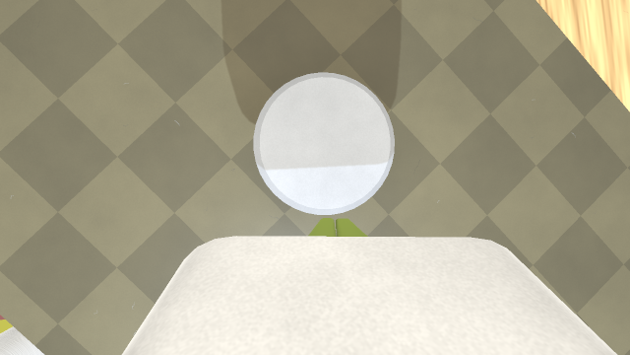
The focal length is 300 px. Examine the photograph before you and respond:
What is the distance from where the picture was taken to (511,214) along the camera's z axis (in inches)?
8.66

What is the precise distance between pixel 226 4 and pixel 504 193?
0.783ft

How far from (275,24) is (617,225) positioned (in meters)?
0.296

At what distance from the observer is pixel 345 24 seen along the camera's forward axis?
0.207m

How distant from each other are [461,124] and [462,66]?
0.042 metres

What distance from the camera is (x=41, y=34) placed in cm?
19.2

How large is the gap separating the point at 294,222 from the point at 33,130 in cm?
18.1

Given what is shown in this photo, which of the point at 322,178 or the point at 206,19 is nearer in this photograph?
the point at 322,178

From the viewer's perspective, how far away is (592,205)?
0.738 ft

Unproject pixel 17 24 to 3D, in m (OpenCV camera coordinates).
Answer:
(-0.192, -0.099, 0.191)

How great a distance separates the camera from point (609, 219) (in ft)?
0.742

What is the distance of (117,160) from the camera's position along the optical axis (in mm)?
198

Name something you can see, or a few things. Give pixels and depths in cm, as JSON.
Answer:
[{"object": "can", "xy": [324, 143], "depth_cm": 17.3}]

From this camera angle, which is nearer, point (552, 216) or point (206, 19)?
point (206, 19)

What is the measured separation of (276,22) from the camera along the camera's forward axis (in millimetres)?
204

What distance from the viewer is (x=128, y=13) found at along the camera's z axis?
0.196 metres

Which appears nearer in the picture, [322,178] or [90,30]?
[322,178]

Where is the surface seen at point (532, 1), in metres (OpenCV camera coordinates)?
(0.159, -0.129, 0.218)
